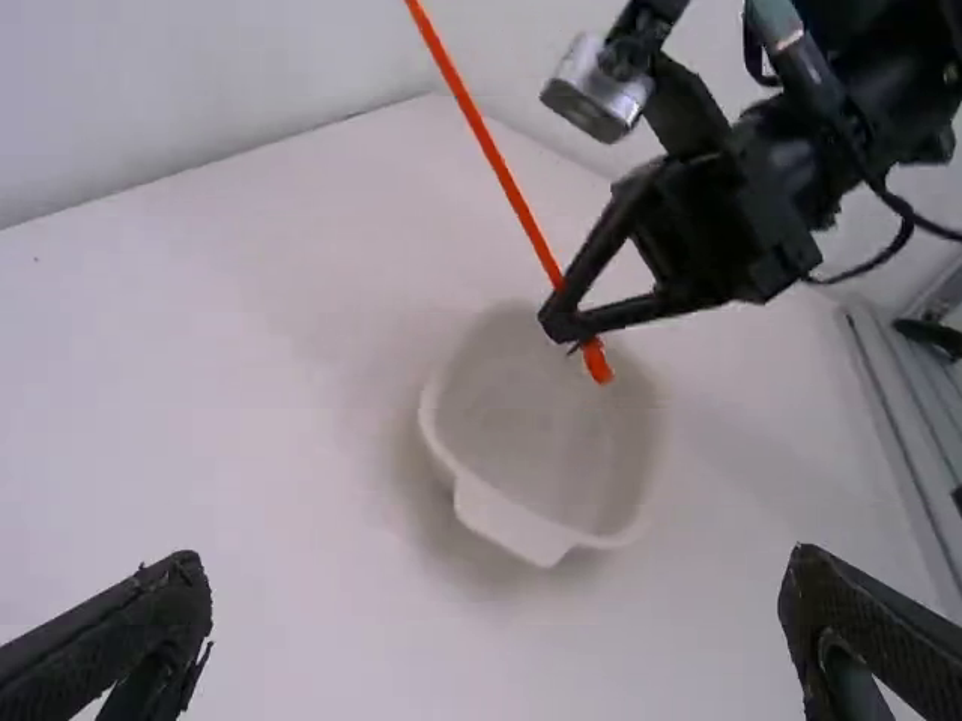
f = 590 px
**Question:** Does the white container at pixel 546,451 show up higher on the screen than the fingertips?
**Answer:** Yes.

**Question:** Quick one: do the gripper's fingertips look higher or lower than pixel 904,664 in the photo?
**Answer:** Higher.

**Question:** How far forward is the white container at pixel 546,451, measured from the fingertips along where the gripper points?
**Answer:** 25.1 cm.

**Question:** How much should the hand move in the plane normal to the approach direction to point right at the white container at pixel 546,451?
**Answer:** Right 3.4 cm / down 14.7 cm.

